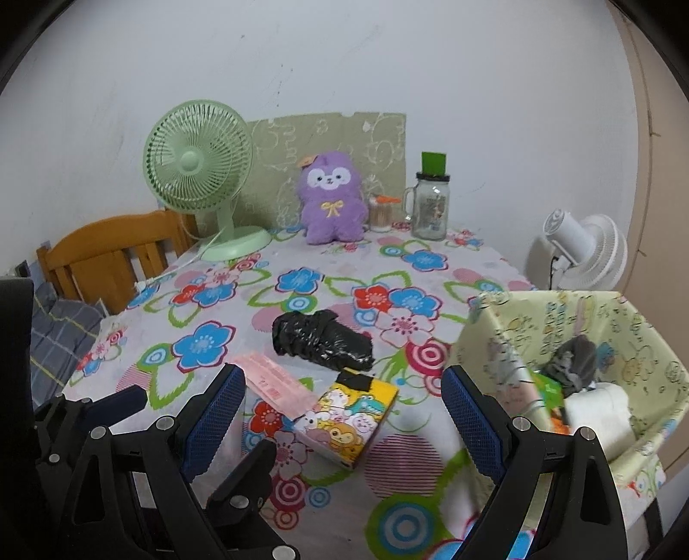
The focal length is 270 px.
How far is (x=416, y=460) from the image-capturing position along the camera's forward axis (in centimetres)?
16.6

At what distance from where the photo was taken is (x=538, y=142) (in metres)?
0.517

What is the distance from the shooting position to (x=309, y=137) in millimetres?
551

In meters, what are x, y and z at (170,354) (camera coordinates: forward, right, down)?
(0.271, -0.211, 0.073)

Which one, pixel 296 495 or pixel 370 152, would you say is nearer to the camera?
pixel 296 495

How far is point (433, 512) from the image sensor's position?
0.127 meters

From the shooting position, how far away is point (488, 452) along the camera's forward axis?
0.215 feet

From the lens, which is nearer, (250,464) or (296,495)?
(250,464)

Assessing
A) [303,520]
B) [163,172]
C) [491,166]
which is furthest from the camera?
[491,166]

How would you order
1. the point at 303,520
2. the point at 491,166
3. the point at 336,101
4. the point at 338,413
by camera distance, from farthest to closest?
the point at 491,166 > the point at 336,101 > the point at 338,413 > the point at 303,520

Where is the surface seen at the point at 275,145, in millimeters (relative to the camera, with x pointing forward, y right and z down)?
(557, -161, -363)

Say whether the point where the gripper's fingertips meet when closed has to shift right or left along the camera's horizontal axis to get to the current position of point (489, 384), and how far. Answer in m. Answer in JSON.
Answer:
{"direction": "right", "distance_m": 0.089}

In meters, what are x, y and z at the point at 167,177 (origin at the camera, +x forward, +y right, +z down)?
(0.367, -0.314, -0.211)

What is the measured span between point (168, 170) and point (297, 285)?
1.057 ft

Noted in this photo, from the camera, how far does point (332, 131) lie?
54.5 cm

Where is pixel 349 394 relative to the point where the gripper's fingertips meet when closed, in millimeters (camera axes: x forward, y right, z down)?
(69, 4, 41)

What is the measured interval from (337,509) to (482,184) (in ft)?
2.466

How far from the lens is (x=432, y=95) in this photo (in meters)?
0.487

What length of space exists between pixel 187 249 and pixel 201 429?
2.310 feet

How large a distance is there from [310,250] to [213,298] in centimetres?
21.7

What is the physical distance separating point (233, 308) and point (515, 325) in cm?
34.0

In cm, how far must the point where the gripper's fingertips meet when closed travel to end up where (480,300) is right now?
10.7

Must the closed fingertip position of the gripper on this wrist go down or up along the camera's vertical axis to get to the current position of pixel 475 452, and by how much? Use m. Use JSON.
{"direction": "down", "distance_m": 0.019}

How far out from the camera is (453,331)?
289mm

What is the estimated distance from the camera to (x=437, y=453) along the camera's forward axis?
16.9 centimetres

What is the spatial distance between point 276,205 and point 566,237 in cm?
77.6

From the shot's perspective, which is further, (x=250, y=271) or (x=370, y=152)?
(x=370, y=152)
